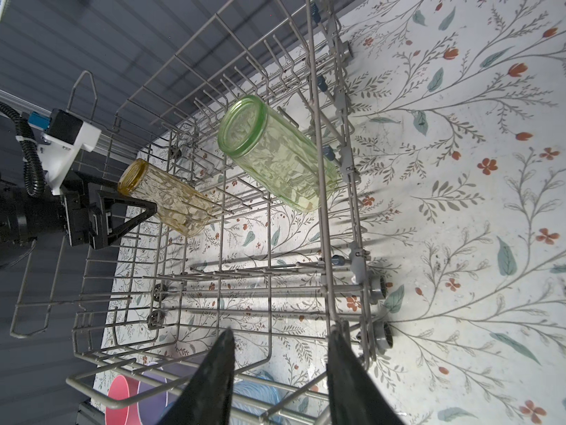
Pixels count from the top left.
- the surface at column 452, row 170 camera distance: 27 centimetres
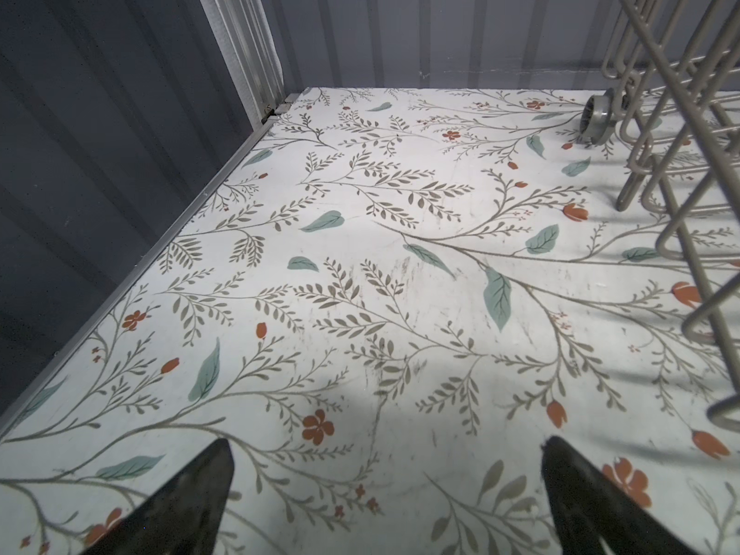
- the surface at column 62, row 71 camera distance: 24 centimetres
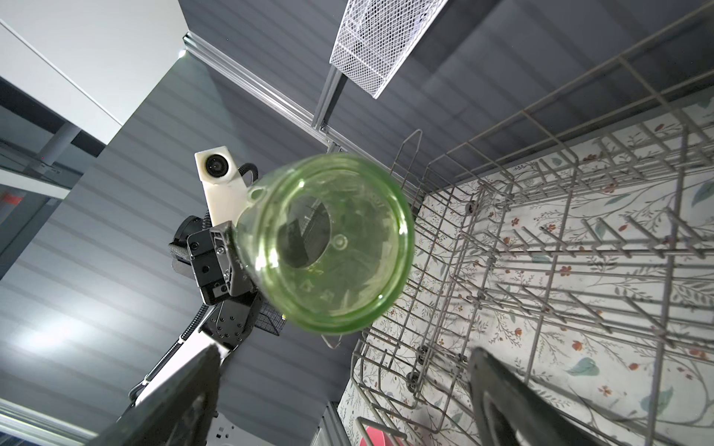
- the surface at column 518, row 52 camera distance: 41 centimetres
